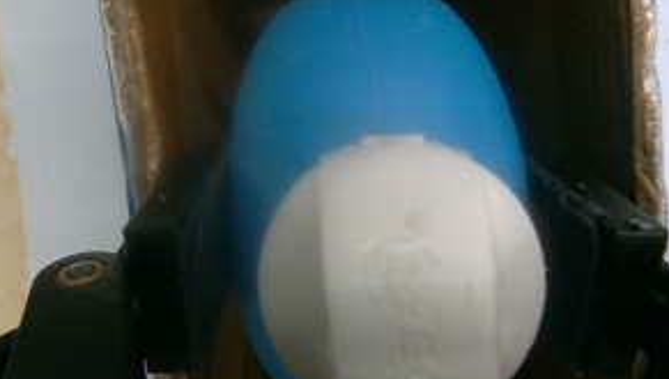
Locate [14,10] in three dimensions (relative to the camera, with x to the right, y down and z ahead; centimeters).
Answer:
(-17.1, -9.6, 25.6)

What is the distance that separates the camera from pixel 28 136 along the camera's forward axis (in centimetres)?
26.3

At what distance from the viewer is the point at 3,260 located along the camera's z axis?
27.8 centimetres

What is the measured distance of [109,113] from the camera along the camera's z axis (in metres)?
0.26

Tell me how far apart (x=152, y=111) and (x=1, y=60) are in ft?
0.75

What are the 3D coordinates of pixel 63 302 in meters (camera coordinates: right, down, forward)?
(-0.035, 0.015, 0.065)

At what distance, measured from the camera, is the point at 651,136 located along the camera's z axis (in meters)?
0.09

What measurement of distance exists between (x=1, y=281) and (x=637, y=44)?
318 millimetres

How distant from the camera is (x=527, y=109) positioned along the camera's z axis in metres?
0.13

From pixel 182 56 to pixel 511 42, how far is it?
0.304 feet

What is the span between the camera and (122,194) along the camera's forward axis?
263 mm

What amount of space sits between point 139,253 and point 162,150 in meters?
0.02

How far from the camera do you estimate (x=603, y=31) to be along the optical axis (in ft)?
0.34

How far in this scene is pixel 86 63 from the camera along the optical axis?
0.842ft

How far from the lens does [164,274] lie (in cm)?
7.1

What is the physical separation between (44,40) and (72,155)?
63mm

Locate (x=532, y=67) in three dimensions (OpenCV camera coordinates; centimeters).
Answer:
(5.4, -3.3, 13.5)

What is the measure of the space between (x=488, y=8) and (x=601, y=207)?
0.10m
